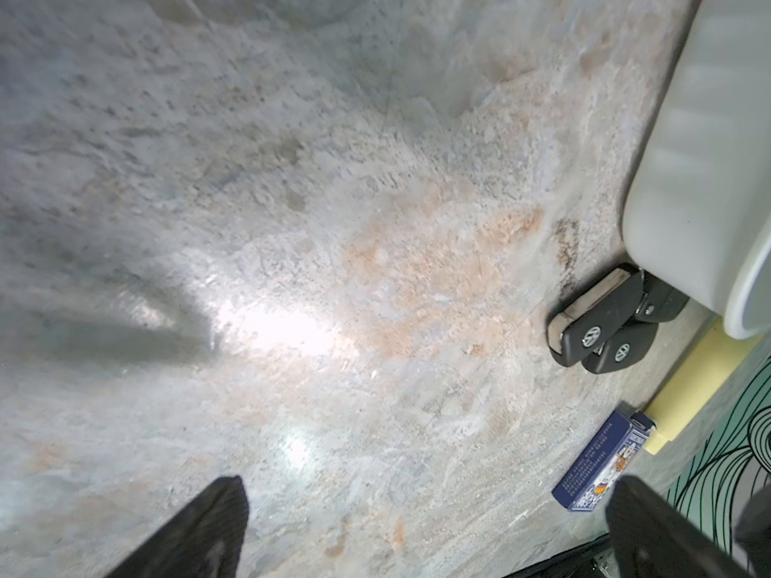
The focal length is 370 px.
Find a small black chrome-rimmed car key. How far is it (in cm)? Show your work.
Pixel: (605, 307)
Edges: (551, 351), (641, 279)
Apparent size = √((641 - 551)² + (351 - 279)²) = 115 px
Physical size ≈ 6.4 cm
Depth = focal length · physical size / apparent size = 370 · 6.4 / 115 = 20.6 cm
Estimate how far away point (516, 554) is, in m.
0.35
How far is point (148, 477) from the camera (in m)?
0.12
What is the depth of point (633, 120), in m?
0.17
